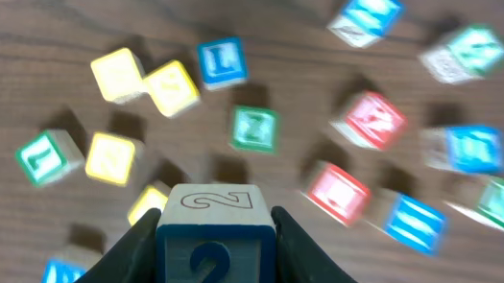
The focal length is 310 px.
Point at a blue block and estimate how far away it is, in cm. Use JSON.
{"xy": [220, 53], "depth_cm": 22.5}
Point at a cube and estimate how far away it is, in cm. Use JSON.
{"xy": [215, 238], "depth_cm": 7.6}
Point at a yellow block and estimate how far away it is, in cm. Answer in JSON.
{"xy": [171, 87], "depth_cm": 22.5}
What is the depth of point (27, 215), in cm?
25.1
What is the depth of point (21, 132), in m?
0.255
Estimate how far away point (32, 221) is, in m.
0.250
